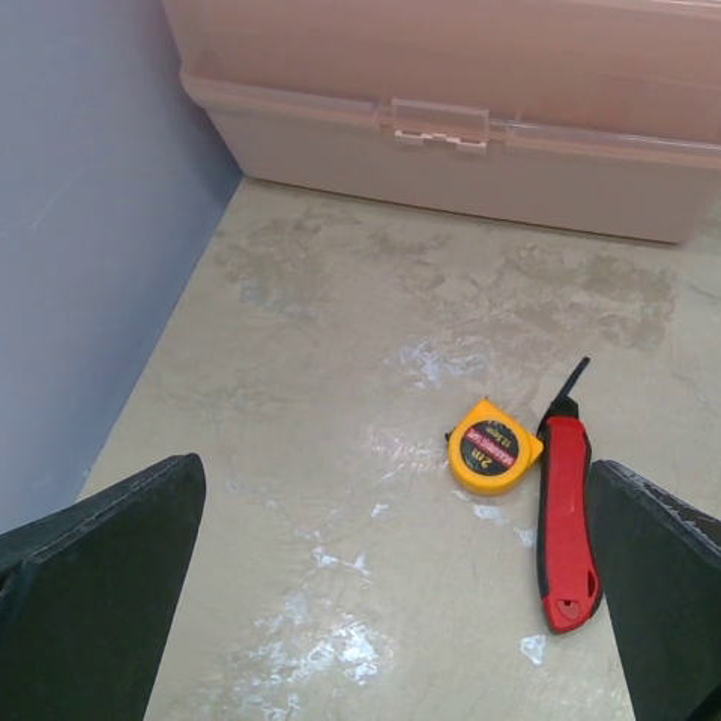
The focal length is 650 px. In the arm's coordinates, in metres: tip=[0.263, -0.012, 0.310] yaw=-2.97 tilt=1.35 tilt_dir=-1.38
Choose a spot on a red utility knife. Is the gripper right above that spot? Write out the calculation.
Red utility knife: at (570, 586)
Where the gripper would land: (445, 635)
Error right in the picture: about 0.079 m
Error up in the picture: about 0.026 m
Picture right, in the arm's axes = (cos(yaw), sin(yaw)) = (cos(-2.97), sin(-2.97)) = (-0.985, -0.171)
Picture up, in the arm's axes = (-sin(yaw), cos(yaw)) = (0.171, -0.985)
Move = error right * picture right + error up * picture up = 0.079 * (-0.985, -0.171) + 0.026 * (0.171, -0.985) = (-0.073, -0.039) m
New position = tip + move = (0.263, -0.012) + (-0.073, -0.039) = (0.190, -0.051) m
Distance to move = sqrt((-0.073)^2 + (-0.039)^2) = 0.083 m
Lined up (within 0.02 m)? 0.083 >= 0.02, so no
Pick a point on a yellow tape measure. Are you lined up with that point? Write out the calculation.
Yellow tape measure: at (494, 449)
Where the gripper would land: (445, 635)
Error right in the picture: about 0.036 m
Error up in the picture: about 0.116 m
Picture right, in the arm's axes = (cos(yaw), sin(yaw)) = (cos(-2.97), sin(-2.97)) = (-0.985, -0.171)
Picture up, in the arm's axes = (-sin(yaw), cos(yaw)) = (0.171, -0.985)
Move = error right * picture right + error up * picture up = 0.036 * (-0.985, -0.171) + 0.116 * (0.171, -0.985) = (-0.016, -0.120) m
New position = tip + move = (0.263, -0.012) + (-0.016, -0.120) = (0.247, -0.132) m
Distance to move = sqrt((-0.016)^2 + (-0.120)^2) = 0.121 m
Lined up (within 0.02 m)? 0.121 >= 0.02, so no
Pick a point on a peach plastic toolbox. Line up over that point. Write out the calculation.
Peach plastic toolbox: at (561, 113)
Where the gripper would land: (445, 635)
Error right in the picture: about 0.086 m
Error up in the picture: about 0.311 m
Picture right, in the arm's axes = (cos(yaw), sin(yaw)) = (cos(-2.97), sin(-2.97)) = (-0.985, -0.171)
Picture up, in the arm's axes = (-sin(yaw), cos(yaw)) = (0.171, -0.985)
Move = error right * picture right + error up * picture up = 0.086 * (-0.985, -0.171) + 0.311 * (0.171, -0.985) = (-0.032, -0.321) m
New position = tip + move = (0.263, -0.012) + (-0.032, -0.321) = (0.231, -0.333) m
Distance to move = sqrt((-0.032)^2 + (-0.321)^2) = 0.323 m
Already lined up (within 0.02 m)? 0.323 >= 0.02, so no
